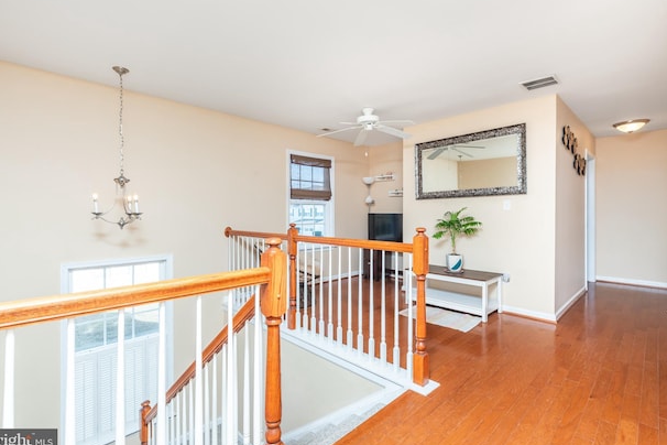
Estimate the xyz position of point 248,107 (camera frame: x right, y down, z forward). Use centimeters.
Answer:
(-101, -137, 397)

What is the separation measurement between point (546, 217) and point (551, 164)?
0.56m

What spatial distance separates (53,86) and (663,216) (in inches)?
303

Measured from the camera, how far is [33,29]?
2.30 metres

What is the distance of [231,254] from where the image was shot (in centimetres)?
420

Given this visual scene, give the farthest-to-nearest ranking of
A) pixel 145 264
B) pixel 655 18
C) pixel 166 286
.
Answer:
1. pixel 145 264
2. pixel 655 18
3. pixel 166 286

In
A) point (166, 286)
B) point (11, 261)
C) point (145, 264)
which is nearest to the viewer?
point (166, 286)

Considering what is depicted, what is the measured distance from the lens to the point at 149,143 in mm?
3598

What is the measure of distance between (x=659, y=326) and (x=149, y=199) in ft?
17.8

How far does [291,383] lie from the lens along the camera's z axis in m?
3.25

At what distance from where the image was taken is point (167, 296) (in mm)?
1064

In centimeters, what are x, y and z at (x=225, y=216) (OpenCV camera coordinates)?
(-137, -8, 423)

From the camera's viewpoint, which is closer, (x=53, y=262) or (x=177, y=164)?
(x=53, y=262)

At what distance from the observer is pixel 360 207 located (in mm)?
6056

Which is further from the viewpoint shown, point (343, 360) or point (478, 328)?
point (478, 328)

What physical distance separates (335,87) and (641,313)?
4256 millimetres

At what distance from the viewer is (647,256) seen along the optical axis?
16.6 feet

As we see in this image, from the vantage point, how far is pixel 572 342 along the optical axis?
120 inches

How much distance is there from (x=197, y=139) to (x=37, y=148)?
4.80 feet

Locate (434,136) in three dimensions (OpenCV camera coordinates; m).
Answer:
(1.36, -1.17, 4.52)

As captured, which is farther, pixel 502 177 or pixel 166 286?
pixel 502 177

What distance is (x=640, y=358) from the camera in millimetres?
2698

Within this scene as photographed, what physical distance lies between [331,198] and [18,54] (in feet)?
12.9
